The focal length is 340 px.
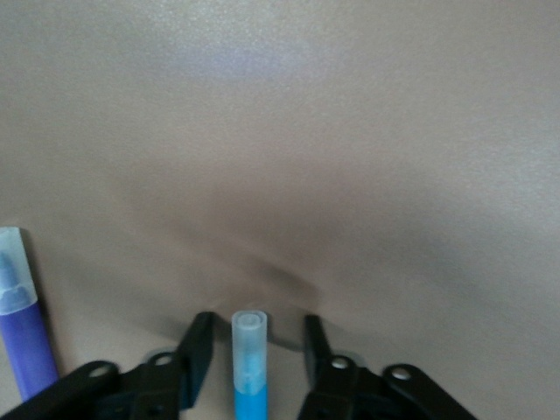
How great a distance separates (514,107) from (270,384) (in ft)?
0.522

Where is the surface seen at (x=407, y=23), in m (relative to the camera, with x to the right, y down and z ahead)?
(0.045, -0.068, 0.121)

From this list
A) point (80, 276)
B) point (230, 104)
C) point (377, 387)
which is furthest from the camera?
point (80, 276)

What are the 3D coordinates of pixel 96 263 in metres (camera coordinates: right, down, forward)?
(-0.083, 0.023, 0.151)

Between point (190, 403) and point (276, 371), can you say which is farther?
point (276, 371)

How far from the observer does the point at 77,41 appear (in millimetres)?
127

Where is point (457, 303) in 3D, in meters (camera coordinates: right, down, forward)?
(0.077, 0.041, 0.148)

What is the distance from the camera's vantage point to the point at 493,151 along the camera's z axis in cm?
13.1

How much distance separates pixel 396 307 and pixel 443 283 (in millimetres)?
23

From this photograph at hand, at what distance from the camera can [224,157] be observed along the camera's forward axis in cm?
13.6

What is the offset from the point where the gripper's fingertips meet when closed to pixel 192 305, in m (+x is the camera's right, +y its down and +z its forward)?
(-0.030, -0.017, -0.010)

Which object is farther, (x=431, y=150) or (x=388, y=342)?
(x=388, y=342)

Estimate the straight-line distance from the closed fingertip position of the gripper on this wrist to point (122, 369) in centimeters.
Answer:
7.0

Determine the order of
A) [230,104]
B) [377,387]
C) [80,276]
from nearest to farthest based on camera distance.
[377,387]
[230,104]
[80,276]

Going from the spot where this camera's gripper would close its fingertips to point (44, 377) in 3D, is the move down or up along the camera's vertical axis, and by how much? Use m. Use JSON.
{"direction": "down", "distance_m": 0.019}

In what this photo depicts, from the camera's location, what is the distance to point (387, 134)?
0.131 meters

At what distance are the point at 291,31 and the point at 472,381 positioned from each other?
17.4 cm

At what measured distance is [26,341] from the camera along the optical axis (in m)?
0.152

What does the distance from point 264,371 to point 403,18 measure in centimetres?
15.6

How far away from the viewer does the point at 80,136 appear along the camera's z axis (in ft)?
0.447

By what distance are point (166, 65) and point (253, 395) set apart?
0.146 meters

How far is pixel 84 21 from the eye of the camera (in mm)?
125

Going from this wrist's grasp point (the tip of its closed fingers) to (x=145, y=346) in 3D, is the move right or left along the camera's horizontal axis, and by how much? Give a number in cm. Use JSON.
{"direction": "left", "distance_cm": 5.4}

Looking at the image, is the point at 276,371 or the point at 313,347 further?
the point at 276,371

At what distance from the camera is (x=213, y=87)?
0.425 feet

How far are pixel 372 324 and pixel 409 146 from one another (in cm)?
8.0

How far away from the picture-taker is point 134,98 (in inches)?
5.19
